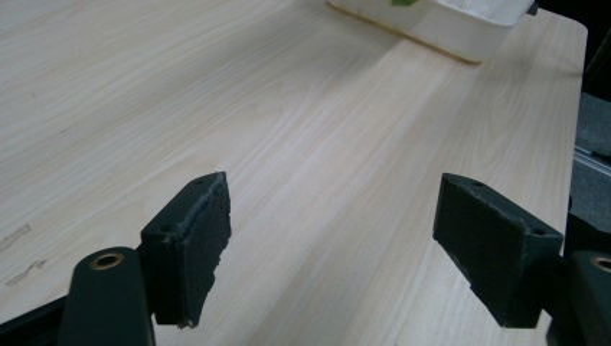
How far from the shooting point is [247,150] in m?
0.241

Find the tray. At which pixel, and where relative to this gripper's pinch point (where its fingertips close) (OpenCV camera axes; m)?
(446, 25), offset (0.142, -0.167, 0.221)

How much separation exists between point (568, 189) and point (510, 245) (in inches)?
9.72

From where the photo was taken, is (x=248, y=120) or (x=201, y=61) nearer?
(x=248, y=120)

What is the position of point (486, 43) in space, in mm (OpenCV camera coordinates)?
(191, -136, 328)

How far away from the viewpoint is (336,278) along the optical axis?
190mm

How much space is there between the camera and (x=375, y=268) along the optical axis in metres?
0.197

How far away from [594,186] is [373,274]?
133.2 cm

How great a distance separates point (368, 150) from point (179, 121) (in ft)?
0.507

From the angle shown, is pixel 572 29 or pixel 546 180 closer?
pixel 546 180

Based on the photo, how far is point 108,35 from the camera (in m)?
0.309

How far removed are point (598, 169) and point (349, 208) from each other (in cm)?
140.7

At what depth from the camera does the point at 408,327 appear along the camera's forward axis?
7.00 inches

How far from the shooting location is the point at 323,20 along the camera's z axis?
37.4 cm

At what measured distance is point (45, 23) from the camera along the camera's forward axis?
309mm

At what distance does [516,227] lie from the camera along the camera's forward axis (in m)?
0.072

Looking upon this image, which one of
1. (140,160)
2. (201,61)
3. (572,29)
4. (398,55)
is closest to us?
(140,160)

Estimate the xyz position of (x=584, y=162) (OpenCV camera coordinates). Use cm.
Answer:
(104.8, -4.2, 116.7)
